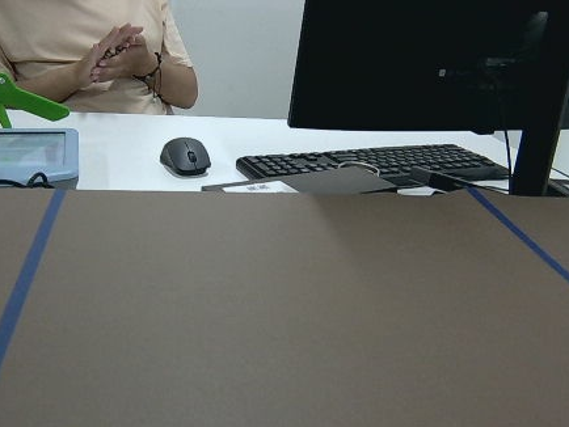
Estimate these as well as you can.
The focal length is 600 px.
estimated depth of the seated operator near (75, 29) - 129.1 centimeters
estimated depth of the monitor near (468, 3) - 68.5 centimeters
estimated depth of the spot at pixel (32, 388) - 30.5 centimeters
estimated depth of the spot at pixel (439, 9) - 67.7 centimeters
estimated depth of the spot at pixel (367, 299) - 42.6 centimeters
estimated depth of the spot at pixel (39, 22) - 126.7 centimeters
